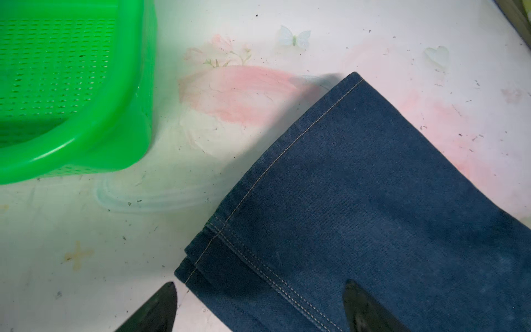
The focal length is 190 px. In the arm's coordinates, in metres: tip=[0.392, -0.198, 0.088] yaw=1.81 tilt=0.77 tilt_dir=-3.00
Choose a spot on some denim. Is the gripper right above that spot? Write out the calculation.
Denim: at (351, 203)
Where the gripper would land: (255, 262)
Offset right in the picture ≈ 0.083 m
Offset up in the picture ≈ 0.042 m
Picture right, in the arm's axes = (cos(yaw), sin(yaw)) = (cos(1.81), sin(1.81)) = (-0.237, 0.972)
Picture up, in the arm's axes = (-sin(yaw), cos(yaw)) = (-0.972, -0.237)
Move = offset right · picture right + offset up · picture up = 0.083 · (-0.237, 0.972) + 0.042 · (-0.972, -0.237) = (-0.060, 0.071) m
Target = tip + move = (0.392, -0.198) + (-0.060, 0.071) = (0.332, -0.127) m
Length of the move = √((-0.060)² + 0.071²) = 0.093 m
Lined up (within 0.02 m)? 0.093 ≥ 0.02, so no
